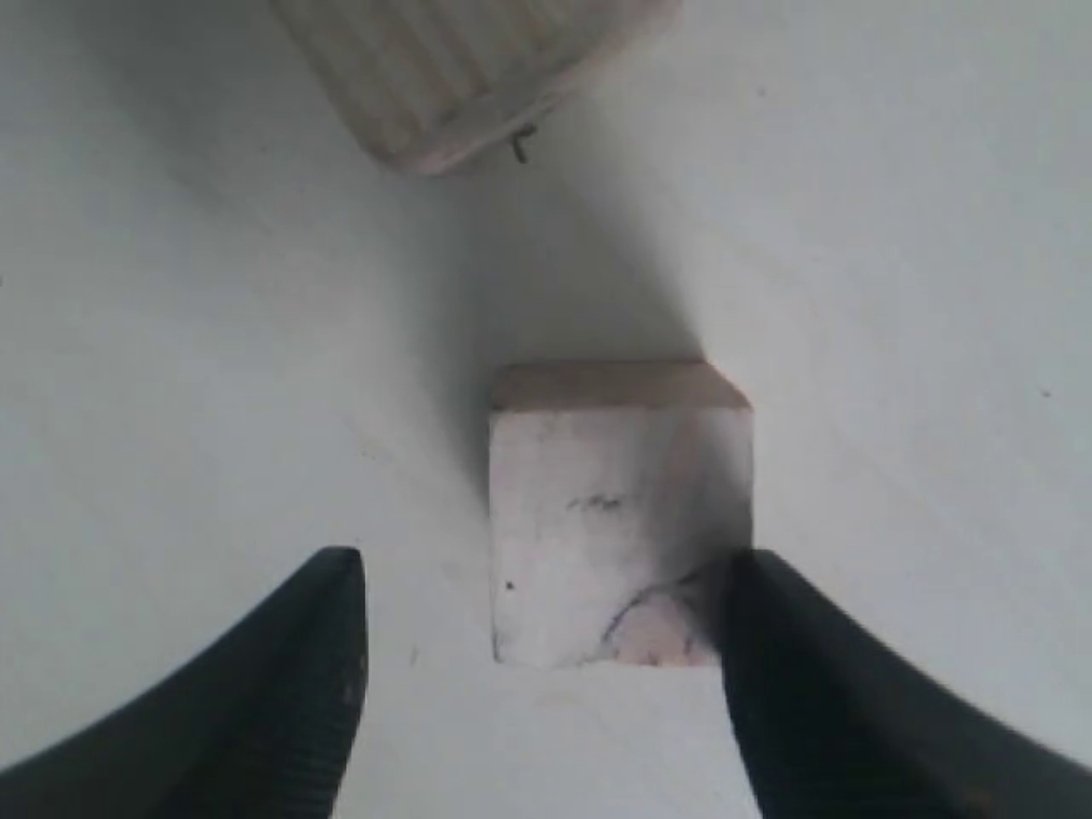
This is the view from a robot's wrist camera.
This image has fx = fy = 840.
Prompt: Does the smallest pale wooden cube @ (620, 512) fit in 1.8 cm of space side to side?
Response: No.

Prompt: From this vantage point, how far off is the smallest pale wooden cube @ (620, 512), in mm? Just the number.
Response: 119

